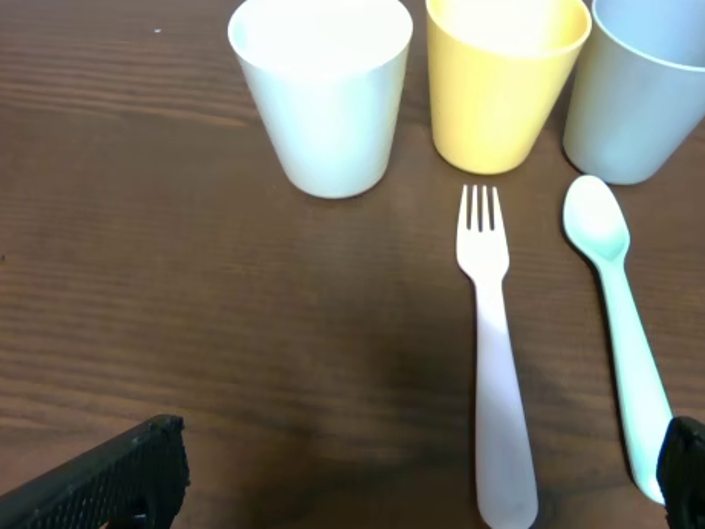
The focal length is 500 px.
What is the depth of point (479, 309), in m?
0.229
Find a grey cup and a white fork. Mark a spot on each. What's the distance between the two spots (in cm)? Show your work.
Grey cup: at (673, 45), depth ≈ 26.3 cm
White fork: at (502, 451), depth ≈ 19.2 cm
Difference in the image plane ≈ 21.7 cm
Depth difference = 26.3 − 19.2 = 7.1 cm
Distance = √(difference in the image plane² + depth difference²) = √(21.7² + 7.1²) = 22.8 cm
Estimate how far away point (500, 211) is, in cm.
26.8
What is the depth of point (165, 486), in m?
0.091
